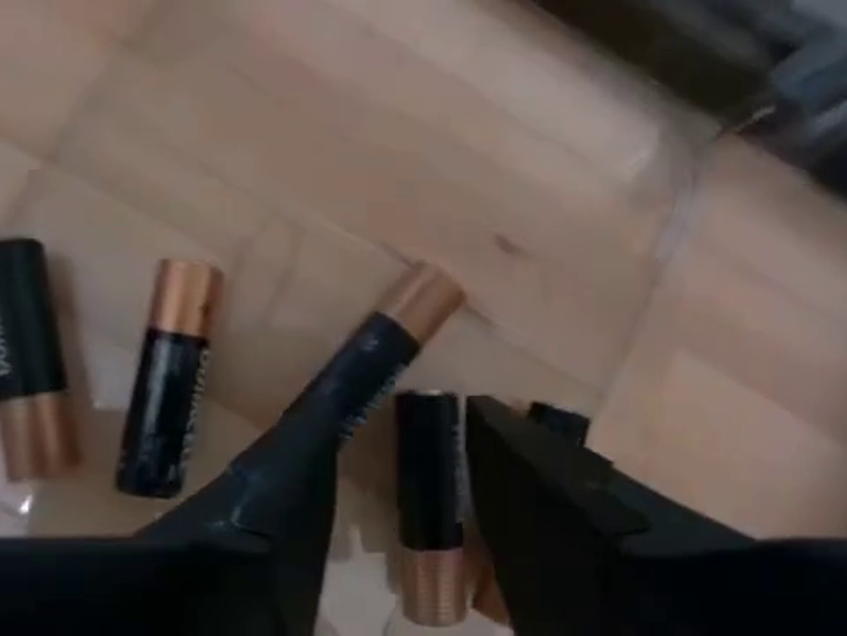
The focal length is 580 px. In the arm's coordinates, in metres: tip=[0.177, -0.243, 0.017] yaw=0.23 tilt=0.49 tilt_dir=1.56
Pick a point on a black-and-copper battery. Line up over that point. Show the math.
Black-and-copper battery: at (382, 361)
Going straight down, the gripper lands at: (385, 416)
Error right in the picture ≈ -0.001 m
Error up in the picture ≈ 0.012 m
Picture right, in the arm's axes = (cos(yaw), sin(yaw)) = (cos(0.23), sin(0.23)) = (0.974, 0.228)
Picture up, in the arm's axes = (-sin(yaw), cos(yaw)) = (-0.228, 0.974)
Move = error right × picture right + error up × picture up = -0.001 × (0.974, 0.228) + 0.012 × (-0.228, 0.974) = (-0.004, 0.011) m
Goal = tip + move = (0.177, -0.243) + (-0.004, 0.011) = (0.173, -0.232) m
Distance to move = √((-0.004)² + 0.011²) = 0.012 m
Lined up before the move (within 0.02 m)? 0.012 < 0.02, so yes
